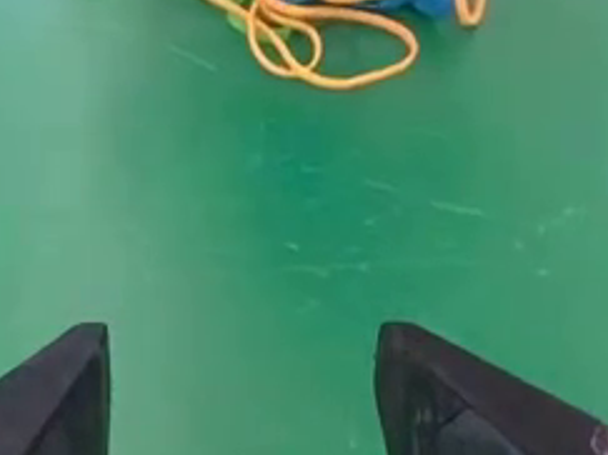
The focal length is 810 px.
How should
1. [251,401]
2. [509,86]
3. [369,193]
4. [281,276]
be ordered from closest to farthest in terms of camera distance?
1. [251,401]
2. [281,276]
3. [369,193]
4. [509,86]

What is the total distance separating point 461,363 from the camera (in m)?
0.095

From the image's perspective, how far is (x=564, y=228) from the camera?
25.7 cm

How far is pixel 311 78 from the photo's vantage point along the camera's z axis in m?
0.289

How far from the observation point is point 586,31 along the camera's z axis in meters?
0.314

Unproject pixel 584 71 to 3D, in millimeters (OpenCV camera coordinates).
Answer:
(95, -54, 300)

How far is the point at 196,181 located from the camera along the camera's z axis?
26.1cm

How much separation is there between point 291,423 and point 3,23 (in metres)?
0.197

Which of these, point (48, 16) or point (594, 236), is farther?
point (48, 16)

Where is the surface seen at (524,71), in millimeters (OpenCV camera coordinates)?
(75, -55, 299)

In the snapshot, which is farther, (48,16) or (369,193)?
(48,16)

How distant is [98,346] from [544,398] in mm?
49

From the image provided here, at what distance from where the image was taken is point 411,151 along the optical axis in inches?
10.75

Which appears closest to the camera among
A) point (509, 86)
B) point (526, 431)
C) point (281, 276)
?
point (526, 431)

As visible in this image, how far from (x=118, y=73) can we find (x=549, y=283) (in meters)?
0.161

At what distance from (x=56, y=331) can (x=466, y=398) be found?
165 mm

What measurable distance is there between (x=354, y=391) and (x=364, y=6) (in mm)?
155

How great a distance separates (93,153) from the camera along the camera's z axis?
26.6cm

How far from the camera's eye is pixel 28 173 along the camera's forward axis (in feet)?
0.849

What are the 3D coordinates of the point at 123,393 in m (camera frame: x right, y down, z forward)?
(-0.049, 0.045, 0.215)

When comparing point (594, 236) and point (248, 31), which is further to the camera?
point (248, 31)

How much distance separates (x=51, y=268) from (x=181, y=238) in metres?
0.041

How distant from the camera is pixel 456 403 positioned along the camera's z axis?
0.085 metres
